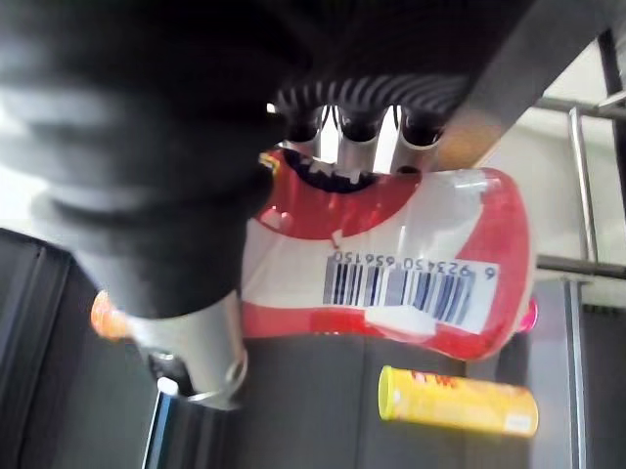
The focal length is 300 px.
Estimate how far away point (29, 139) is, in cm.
4.6
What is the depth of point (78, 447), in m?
0.559
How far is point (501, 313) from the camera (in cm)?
8.7
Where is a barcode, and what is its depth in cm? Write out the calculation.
Location: (442, 295)
Edge pixels: (325, 282), (471, 298)
Size in pixels = sqrt((471 - 325)^2 + (298 - 282)^2) = 147 px
True size ≈ 4.4 cm
Depth = focal length * true size / size in pixels = 300 * 4.4 / 147 = 9.0 cm
